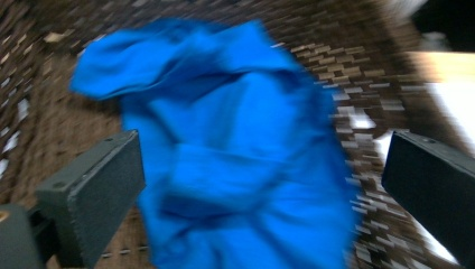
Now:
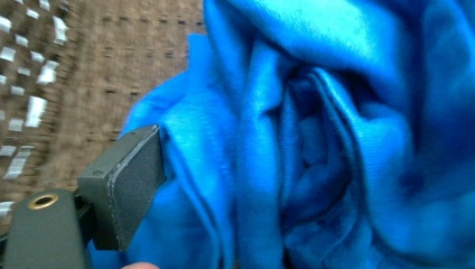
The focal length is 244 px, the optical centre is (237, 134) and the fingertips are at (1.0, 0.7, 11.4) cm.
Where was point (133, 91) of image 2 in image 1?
[80, 151]
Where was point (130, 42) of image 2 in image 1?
[79, 115]
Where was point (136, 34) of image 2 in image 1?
[83, 109]
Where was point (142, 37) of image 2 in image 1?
[88, 112]
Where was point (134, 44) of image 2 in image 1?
[79, 117]
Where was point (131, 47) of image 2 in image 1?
[79, 119]
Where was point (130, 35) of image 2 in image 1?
[78, 110]
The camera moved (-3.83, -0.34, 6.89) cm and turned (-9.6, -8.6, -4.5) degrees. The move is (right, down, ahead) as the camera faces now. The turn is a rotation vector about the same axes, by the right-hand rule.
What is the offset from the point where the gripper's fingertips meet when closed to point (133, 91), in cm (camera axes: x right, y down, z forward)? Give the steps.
Match in image 1: (80, 151)
Lens distortion: small, but there's too little parallax to triangulate reliably
Depth ≈ 13.7 cm
Right of the camera = (x - centre x) * depth / focal length = (133 - 237) * 13.7 / 244 = -5.8 cm
Down from the camera = (y - centre y) * depth / focal length = (91 - 134) * 13.7 / 244 = -2.4 cm
Offset = (right, down, depth) - fingertips = (-5.8, -2.4, 13.7) - (1.0, 0.7, 11.4) = (-6.8, -3.1, 2.3) cm
Between the fingers? no
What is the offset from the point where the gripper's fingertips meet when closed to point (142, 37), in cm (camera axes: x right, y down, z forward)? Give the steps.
Match in image 1: (88, 112)
Lens distortion: small
With the camera's turn undone = (88, 112) rotated by (9.6, 8.6, 4.5) degrees = (134, 63)
Parallax in y = 63 - 37 = 26 px
Pixels from centre = 63 - 134 = -71 px
Depth = (focal length * move down - pixels from centre * move ahead) / parallax = (244 * (-0.34) - (-71) * 6.89) / 26 = (-82.96 - (-489.19)) / 26 = 406.23 / 26 = 15.6 cm
Right of the camera = (x - centre x) * depth / focal length = (142 - 237) * 15.6 / 244 = -6.1 cm
Down from the camera = (y - centre y) * depth / focal length = (37 - 134) * 15.6 / 244 = -6.2 cm
Offset = (right, down, depth) - fingertips = (-6.1, -6.2, 15.6) - (1.0, 0.7, 11.4) = (-7.1, -6.9, 4.2) cm
Between the fingers? no
